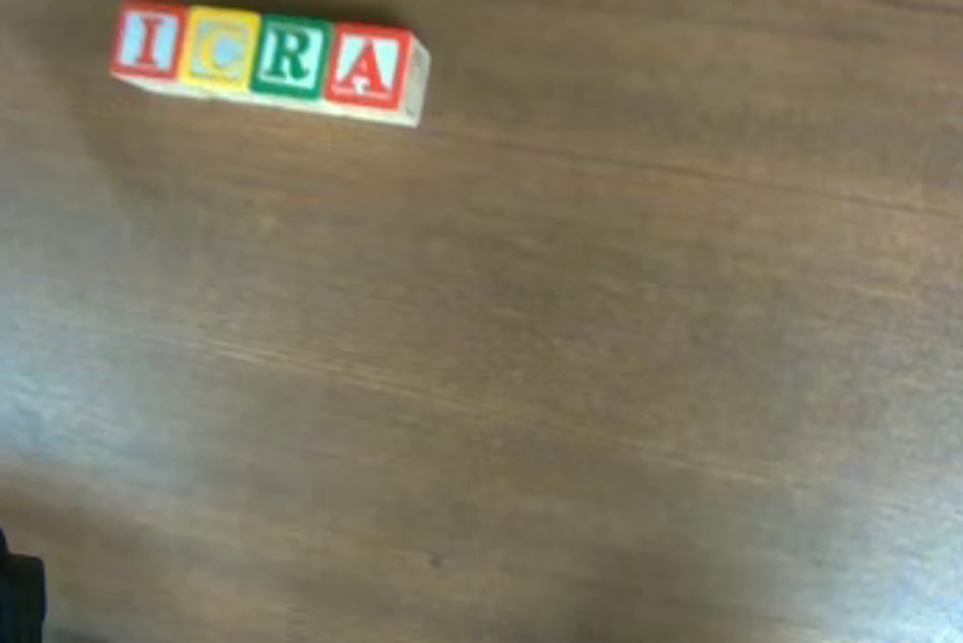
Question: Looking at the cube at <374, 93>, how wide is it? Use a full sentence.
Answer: For the cube at <374, 93>, the width is 1.4 in.

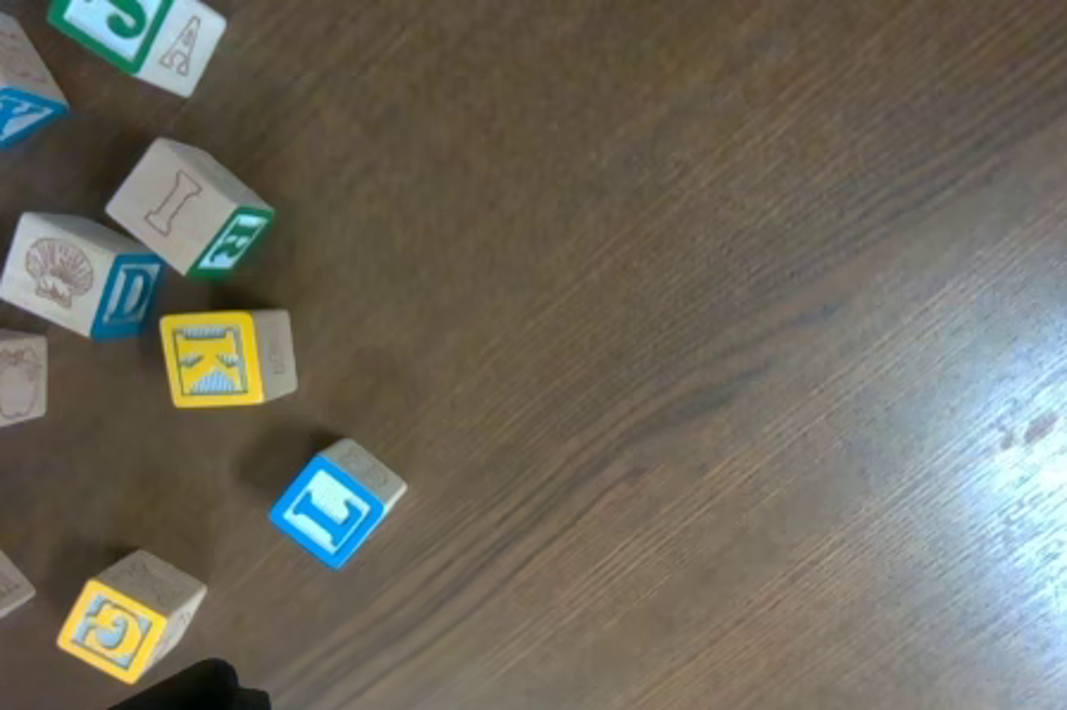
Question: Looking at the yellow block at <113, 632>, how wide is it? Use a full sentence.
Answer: For the yellow block at <113, 632>, the width is 1.2 in.

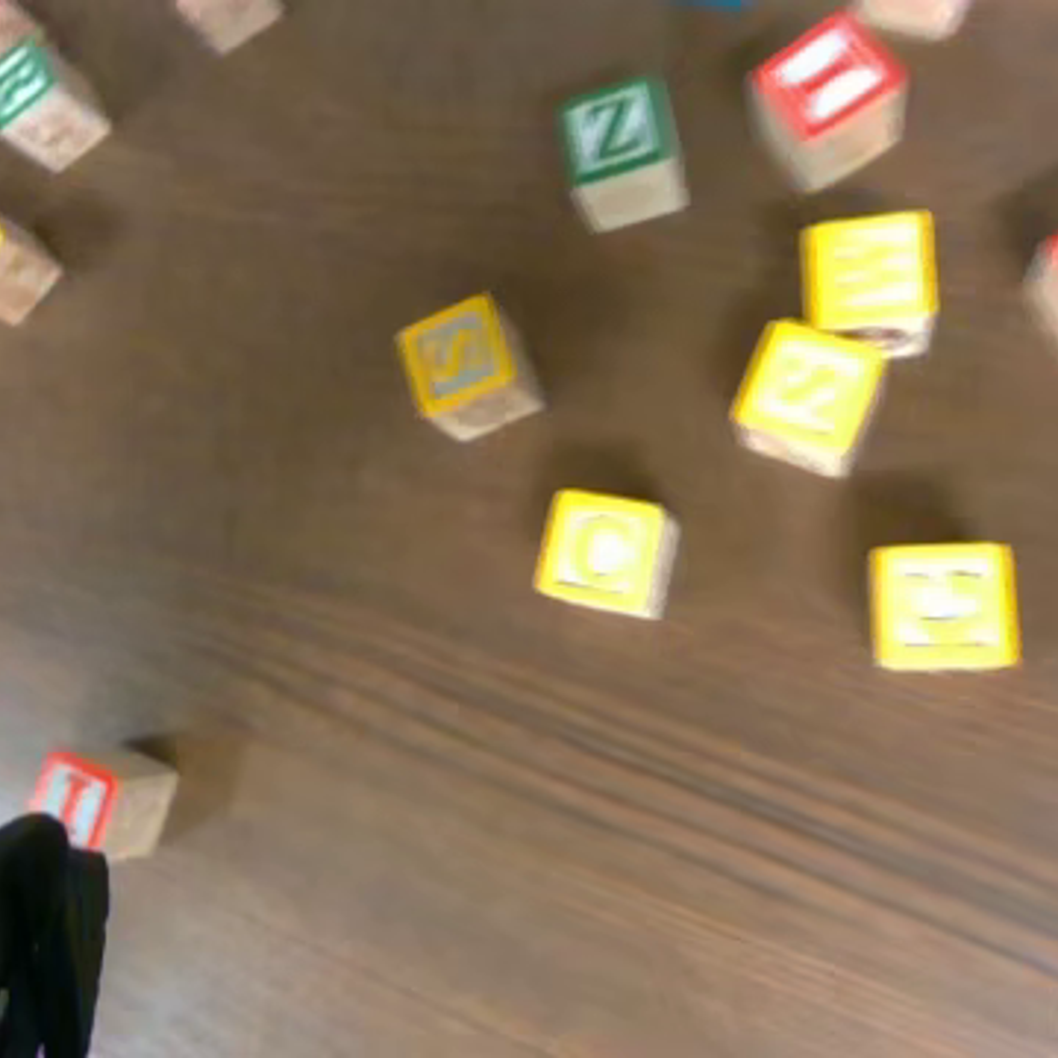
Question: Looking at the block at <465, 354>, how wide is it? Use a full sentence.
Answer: For the block at <465, 354>, the width is 1.5 in.

